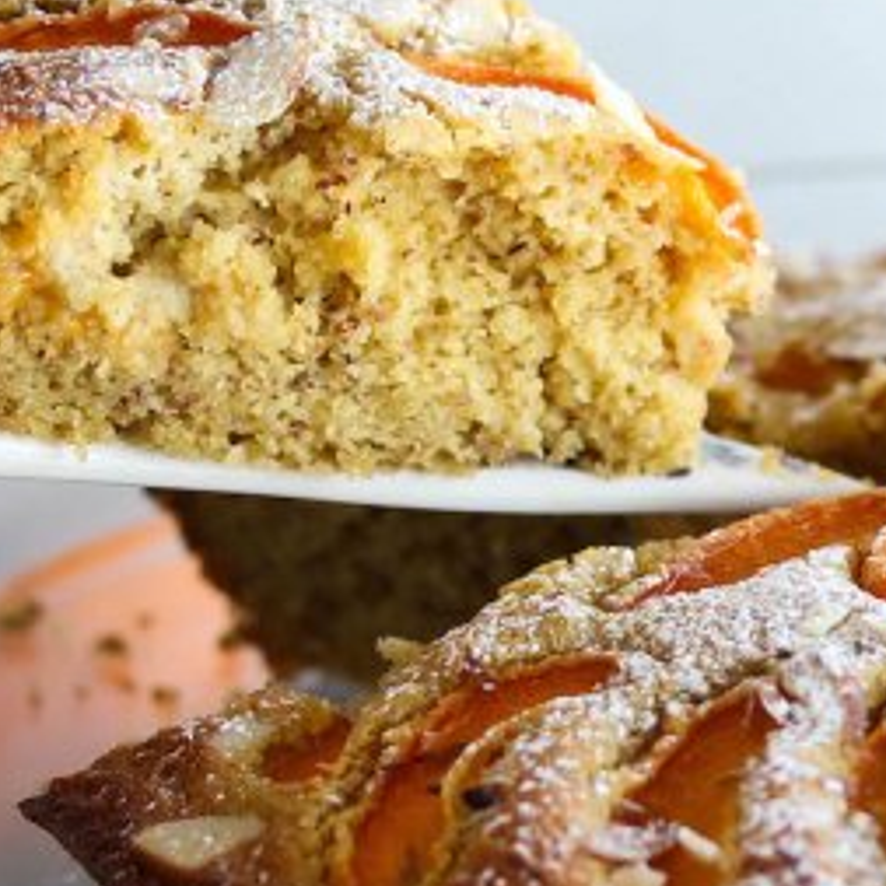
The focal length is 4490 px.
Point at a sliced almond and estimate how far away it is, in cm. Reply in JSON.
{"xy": [197, 838], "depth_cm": 43.4}
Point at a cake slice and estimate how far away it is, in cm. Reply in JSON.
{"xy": [239, 190], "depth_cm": 47.6}
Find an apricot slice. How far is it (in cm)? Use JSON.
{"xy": [793, 537], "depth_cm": 46.6}
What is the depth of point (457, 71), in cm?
48.5
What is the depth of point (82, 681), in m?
0.535
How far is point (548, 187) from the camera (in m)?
0.480
